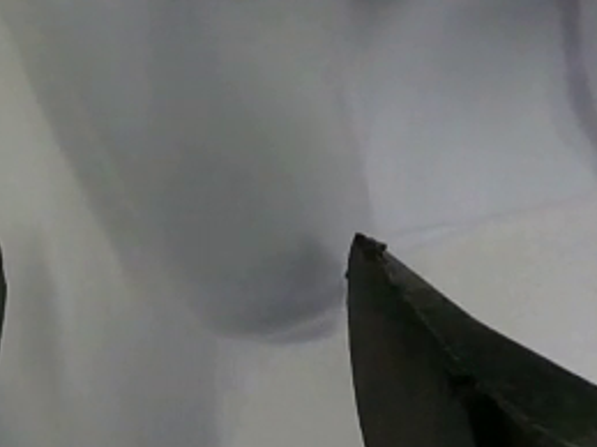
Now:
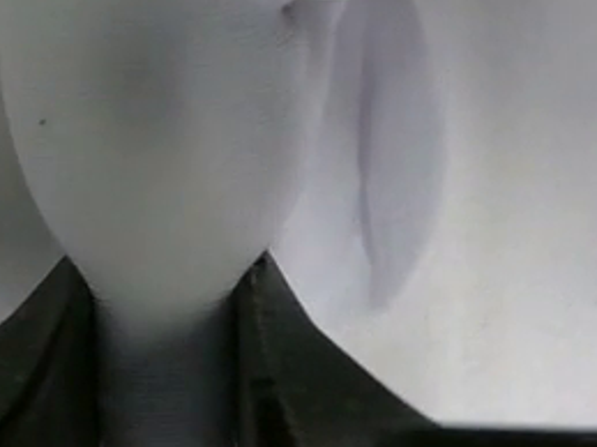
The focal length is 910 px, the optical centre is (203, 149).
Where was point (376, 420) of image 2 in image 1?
on the gripper
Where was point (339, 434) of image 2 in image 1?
on the gripper
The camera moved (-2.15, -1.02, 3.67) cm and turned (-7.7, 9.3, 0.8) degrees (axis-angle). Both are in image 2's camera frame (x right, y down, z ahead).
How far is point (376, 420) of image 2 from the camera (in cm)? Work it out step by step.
Match in image 1: it moves with the camera, so can't triangulate
Depth ≈ 7.8 cm
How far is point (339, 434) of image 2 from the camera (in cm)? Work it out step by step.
Match in image 1: it moves with the camera, so can't triangulate
Depth ≈ 7.4 cm
